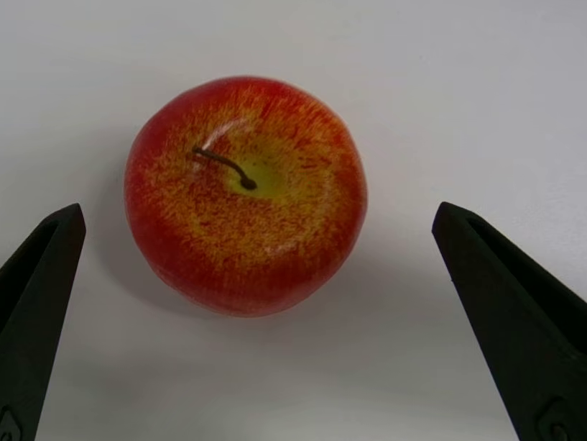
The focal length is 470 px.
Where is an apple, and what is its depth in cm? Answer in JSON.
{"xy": [247, 187], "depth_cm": 13.8}
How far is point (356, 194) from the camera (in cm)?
14.2
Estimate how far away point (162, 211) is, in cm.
13.8
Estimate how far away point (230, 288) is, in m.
0.137
